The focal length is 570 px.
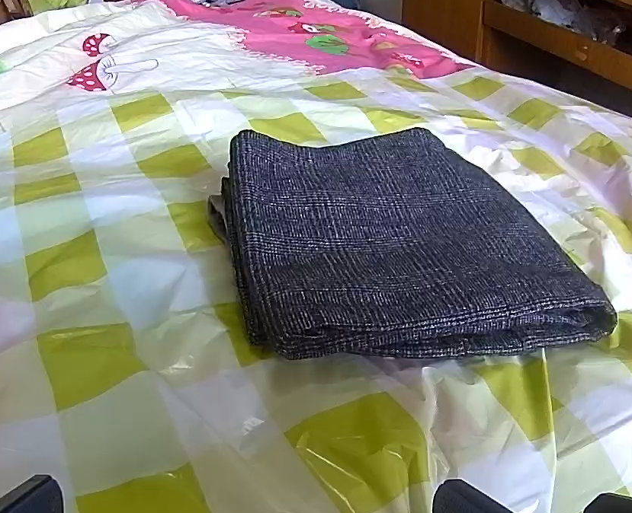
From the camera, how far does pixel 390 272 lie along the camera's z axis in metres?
0.321

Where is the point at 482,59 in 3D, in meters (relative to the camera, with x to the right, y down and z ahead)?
(0.439, -0.522, 1.383)

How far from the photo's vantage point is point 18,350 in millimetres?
287

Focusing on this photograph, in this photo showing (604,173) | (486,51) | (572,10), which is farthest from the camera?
(486,51)

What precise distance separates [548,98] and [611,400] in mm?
491

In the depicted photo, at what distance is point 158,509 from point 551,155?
0.497 metres

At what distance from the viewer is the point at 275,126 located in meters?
0.517

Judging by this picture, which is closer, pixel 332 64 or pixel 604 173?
pixel 604 173

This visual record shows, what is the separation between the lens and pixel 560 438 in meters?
0.248

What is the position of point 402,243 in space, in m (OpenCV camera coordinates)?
(0.053, -0.009, 0.352)

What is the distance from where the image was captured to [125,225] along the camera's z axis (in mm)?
390

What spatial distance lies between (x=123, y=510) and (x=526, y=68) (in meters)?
1.432

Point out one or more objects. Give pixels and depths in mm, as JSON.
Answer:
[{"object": "wooden TV cabinet", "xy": [624, 43], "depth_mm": 1071}]

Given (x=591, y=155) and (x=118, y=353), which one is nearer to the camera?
(x=118, y=353)

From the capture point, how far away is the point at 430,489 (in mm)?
226

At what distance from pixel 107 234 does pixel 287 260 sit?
0.482 feet

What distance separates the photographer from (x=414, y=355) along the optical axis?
0.945ft

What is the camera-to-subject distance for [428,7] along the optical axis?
1.473 m
